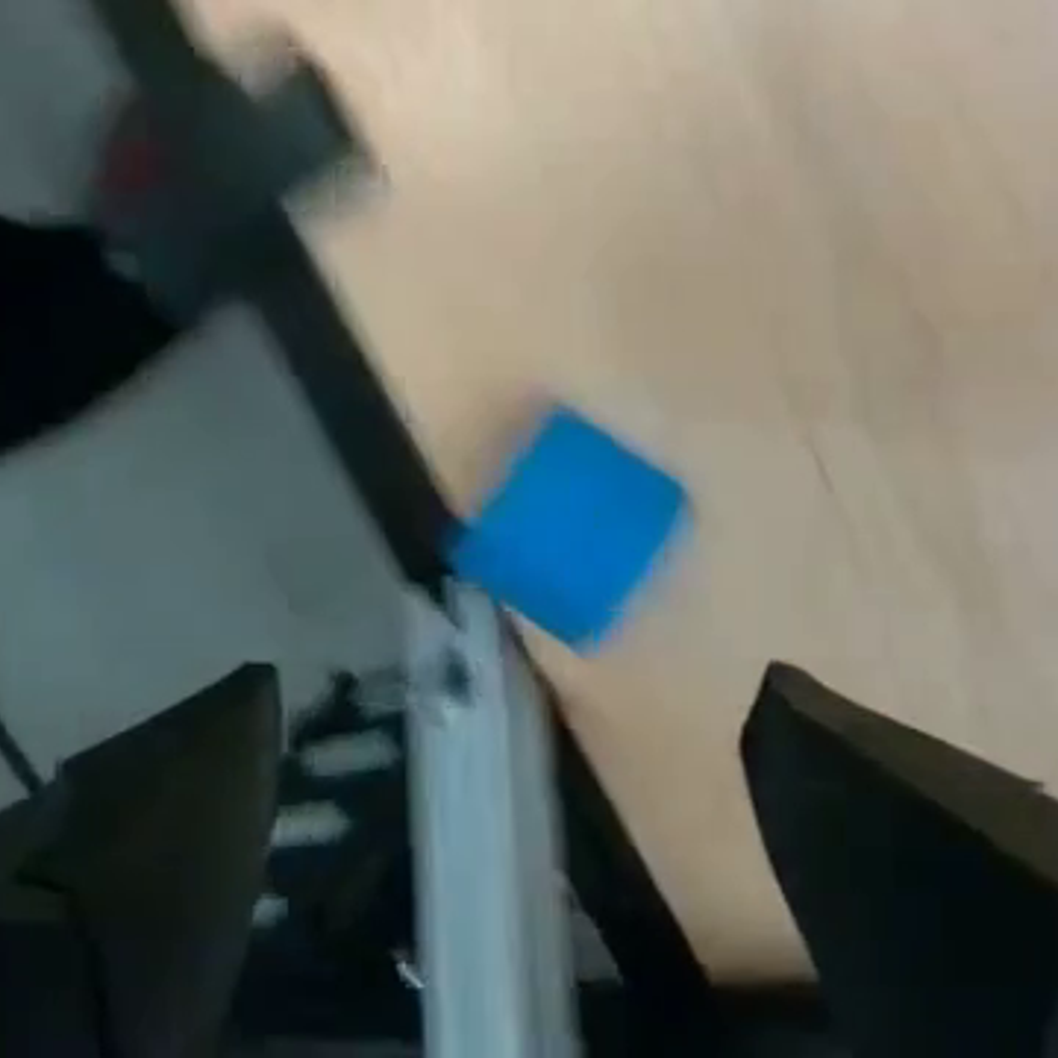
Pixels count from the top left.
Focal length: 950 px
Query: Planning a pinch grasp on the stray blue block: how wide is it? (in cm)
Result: 3.2
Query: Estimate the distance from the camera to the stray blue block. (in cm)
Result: 16.8
